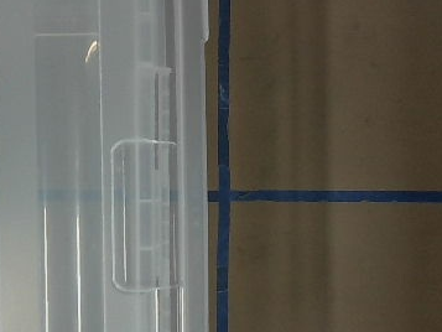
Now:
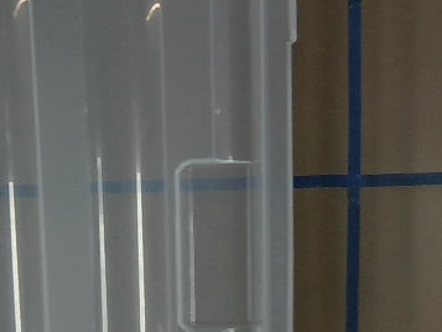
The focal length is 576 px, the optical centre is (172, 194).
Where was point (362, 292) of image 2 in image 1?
out of view
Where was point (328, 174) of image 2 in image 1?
out of view
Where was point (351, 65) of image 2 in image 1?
out of view
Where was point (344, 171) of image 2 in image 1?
out of view
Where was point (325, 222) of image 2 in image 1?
out of view
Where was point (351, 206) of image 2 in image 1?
out of view
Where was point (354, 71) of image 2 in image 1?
out of view
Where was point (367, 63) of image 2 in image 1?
out of view
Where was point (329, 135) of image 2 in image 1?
out of view
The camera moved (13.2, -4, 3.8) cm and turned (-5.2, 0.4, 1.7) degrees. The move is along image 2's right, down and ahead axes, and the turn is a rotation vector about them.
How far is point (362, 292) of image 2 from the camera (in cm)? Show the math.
In image 1: out of view, so can't triangulate
Estimated depth: about 46.8 cm
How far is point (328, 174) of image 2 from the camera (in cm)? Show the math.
In image 1: out of view, so can't triangulate
Estimated depth: about 45.7 cm
